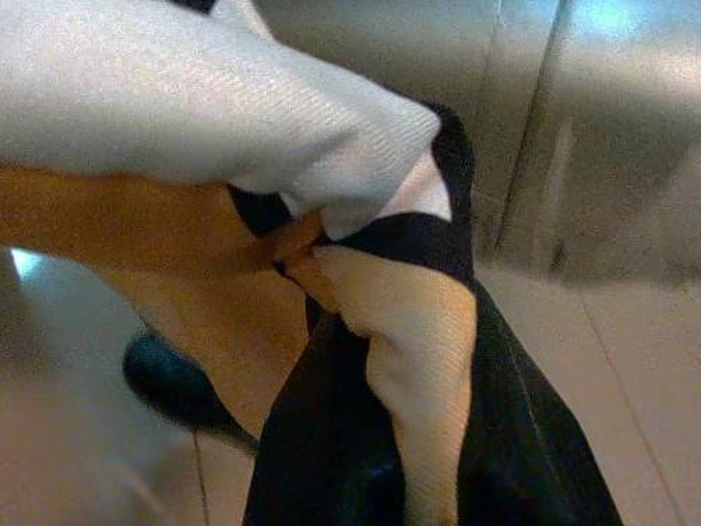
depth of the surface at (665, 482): 64.4 cm
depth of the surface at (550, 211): 14.3 cm
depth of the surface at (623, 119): 12.1 cm
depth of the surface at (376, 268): 6.4 cm
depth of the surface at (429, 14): 12.8 cm
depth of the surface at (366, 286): 6.4 cm
